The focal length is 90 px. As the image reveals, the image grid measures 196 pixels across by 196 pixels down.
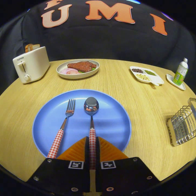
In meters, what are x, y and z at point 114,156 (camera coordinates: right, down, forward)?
(0.020, 0.074, 0.078)

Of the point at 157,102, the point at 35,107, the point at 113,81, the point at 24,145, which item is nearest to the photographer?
the point at 24,145

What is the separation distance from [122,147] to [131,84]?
0.862 feet

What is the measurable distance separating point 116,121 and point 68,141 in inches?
4.46

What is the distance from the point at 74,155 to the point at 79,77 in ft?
0.962

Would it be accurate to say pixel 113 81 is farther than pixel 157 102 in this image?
Yes

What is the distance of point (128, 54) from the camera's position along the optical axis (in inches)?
22.83

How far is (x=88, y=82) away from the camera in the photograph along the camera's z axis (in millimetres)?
319

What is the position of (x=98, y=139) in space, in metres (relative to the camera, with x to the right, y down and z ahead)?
(0.001, 0.073, 0.123)

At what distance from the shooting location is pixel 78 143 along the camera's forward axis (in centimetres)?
10.9

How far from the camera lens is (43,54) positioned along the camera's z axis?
337mm

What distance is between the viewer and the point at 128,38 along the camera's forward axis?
0.478 m

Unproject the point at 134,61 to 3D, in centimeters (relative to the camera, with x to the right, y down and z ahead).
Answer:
(29.7, -33.9, 61.9)

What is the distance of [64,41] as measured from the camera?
0.528 metres

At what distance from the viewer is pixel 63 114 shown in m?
0.198

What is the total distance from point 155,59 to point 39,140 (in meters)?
0.887

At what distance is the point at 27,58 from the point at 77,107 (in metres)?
0.308

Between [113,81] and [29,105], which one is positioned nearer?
[29,105]

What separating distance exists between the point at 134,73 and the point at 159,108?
208 millimetres

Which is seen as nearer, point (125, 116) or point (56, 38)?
point (125, 116)

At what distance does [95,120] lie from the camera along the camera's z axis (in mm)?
193

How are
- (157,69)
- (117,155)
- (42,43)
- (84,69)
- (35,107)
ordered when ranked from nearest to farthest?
(117,155) → (35,107) → (84,69) → (157,69) → (42,43)

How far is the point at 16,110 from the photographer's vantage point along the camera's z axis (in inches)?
7.91
